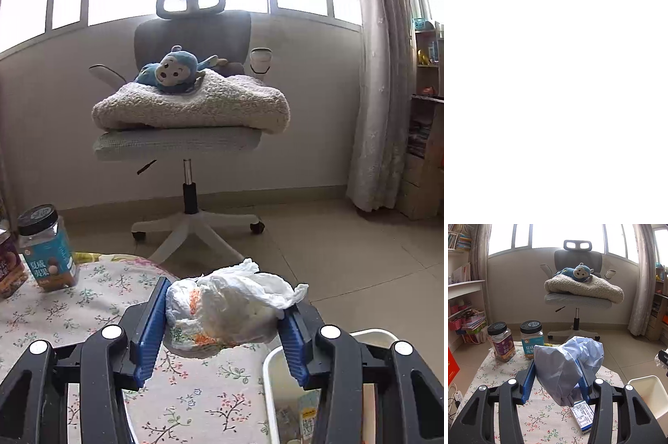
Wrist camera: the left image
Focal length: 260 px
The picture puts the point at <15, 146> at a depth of 102.5cm.
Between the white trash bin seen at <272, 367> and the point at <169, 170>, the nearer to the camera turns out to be the white trash bin seen at <272, 367>.
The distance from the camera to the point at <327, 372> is 6.4cm.
